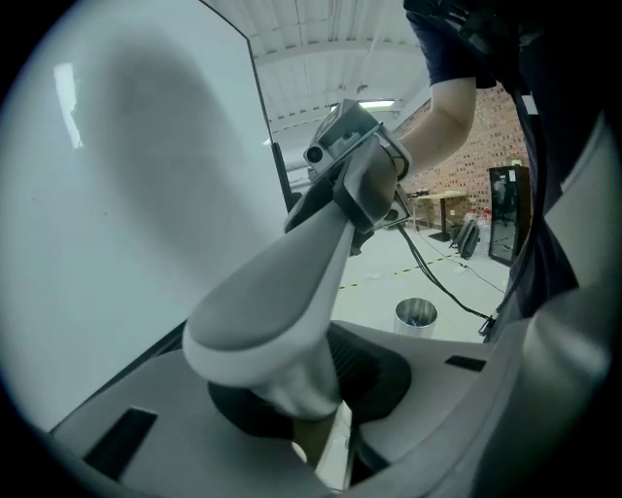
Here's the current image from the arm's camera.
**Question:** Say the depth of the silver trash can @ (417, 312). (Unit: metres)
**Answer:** It's roughly 0.742m from the lens.

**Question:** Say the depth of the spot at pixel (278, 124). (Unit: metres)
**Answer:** It's roughly 2.605m from the lens.

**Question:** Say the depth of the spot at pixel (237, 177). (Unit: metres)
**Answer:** It's roughly 0.257m from the lens.

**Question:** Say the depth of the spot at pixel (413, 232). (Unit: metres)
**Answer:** It's roughly 2.662m from the lens.

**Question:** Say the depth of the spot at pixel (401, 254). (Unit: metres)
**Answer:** It's roughly 1.950m from the lens.

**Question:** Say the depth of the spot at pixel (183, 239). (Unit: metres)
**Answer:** It's roughly 0.152m from the lens.

